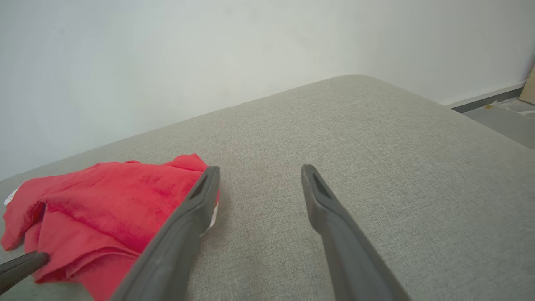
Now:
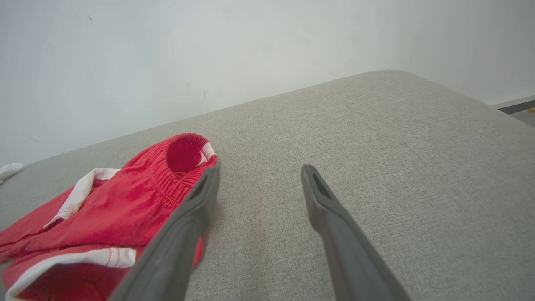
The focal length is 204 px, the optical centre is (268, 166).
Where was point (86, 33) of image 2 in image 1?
[59, 46]
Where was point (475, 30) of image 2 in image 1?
[430, 35]
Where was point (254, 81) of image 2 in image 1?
[229, 89]
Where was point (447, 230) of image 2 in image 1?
[389, 210]
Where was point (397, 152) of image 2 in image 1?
[351, 147]
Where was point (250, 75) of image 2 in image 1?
[225, 83]
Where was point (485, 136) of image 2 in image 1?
[427, 129]
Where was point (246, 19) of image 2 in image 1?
[218, 31]
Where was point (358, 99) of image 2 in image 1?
[321, 102]
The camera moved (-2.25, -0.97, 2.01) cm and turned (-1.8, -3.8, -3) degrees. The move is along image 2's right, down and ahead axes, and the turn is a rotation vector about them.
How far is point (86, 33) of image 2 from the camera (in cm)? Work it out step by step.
Match in image 1: (59, 46)
Lens distortion: too large to triangulate
Depth ≈ 47.8 cm
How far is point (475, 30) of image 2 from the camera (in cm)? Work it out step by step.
Match in image 1: (430, 35)
Lens distortion: too large to triangulate
Depth ≈ 52.7 cm
